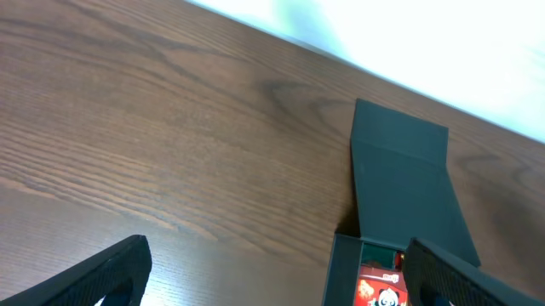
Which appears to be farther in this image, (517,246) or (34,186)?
(517,246)

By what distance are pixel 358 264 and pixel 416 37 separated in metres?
0.361

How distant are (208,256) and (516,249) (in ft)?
1.889

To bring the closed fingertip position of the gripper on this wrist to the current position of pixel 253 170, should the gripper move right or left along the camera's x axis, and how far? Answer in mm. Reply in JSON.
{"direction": "left", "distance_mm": 32}

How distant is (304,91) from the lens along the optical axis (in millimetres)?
479

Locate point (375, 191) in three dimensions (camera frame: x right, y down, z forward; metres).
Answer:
(0.155, 0.059, 0.426)

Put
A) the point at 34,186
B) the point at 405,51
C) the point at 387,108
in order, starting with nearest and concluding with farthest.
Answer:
the point at 34,186, the point at 405,51, the point at 387,108

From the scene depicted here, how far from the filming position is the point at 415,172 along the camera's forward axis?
0.478 meters

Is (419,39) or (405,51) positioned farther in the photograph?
(405,51)

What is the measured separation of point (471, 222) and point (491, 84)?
25.4cm

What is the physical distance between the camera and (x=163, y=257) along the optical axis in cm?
38.5

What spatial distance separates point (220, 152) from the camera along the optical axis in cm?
42.8

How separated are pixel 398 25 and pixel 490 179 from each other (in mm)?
361

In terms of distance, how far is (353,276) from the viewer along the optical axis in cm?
36.8

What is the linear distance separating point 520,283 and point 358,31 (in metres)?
0.554

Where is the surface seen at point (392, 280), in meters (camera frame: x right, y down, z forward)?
(0.156, 0.169, 0.362)

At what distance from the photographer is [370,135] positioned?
490 millimetres

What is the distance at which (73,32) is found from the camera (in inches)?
16.10

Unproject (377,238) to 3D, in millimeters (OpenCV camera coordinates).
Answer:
(141, 117, 377)

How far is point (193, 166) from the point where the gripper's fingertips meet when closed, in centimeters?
34.2

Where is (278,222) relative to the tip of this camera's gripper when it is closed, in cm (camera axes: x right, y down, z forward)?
(0.8, 7.4, 33.5)

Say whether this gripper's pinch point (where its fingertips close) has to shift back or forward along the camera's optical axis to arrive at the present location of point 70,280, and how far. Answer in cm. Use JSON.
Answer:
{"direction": "back", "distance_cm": 3.3}

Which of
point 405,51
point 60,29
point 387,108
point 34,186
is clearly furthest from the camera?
point 387,108

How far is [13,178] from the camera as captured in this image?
36.0 centimetres

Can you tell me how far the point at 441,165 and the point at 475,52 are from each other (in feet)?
0.656

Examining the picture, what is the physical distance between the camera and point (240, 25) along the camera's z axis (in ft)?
1.553

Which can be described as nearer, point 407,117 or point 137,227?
point 137,227
